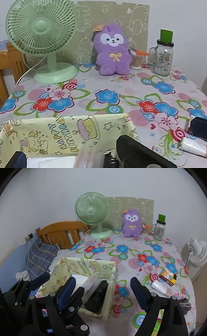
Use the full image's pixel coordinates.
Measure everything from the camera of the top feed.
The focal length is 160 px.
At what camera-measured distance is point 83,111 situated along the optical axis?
0.406m

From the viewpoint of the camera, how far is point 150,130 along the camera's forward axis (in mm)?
350

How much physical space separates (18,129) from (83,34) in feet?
1.766

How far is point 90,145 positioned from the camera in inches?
9.76

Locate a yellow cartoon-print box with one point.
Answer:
(65, 134)

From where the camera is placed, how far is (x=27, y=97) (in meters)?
0.457

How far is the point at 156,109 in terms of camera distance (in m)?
0.425

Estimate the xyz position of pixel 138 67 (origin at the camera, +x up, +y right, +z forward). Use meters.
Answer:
(0.075, 0.155, 0.686)

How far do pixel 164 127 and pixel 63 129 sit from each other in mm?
254

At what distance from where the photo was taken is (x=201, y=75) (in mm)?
846

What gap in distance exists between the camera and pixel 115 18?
65.7cm

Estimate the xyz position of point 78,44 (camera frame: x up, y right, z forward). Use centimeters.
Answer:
(17.7, -10.4, 68.6)

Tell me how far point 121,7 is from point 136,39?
167mm

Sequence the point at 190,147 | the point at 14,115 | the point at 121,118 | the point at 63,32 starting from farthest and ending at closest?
the point at 63,32 > the point at 14,115 > the point at 190,147 > the point at 121,118

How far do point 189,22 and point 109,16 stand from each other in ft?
1.386

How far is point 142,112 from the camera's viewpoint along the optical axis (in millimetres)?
410

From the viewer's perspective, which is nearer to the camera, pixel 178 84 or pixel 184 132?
pixel 184 132

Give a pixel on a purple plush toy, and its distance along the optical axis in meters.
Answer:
(112, 50), 0.592 meters

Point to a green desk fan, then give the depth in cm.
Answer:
[44,35], 42.5 cm

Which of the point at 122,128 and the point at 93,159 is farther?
the point at 122,128
